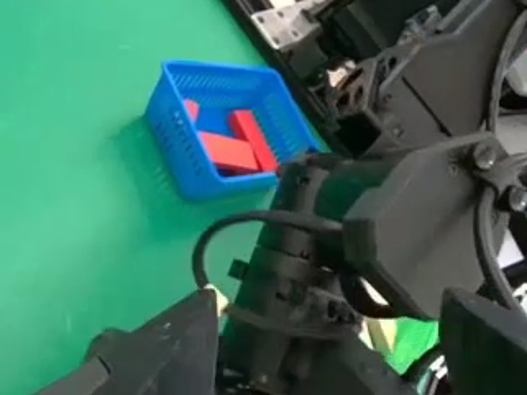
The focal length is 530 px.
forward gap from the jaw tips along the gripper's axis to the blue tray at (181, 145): 33 cm
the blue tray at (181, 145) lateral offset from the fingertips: Left 9 cm
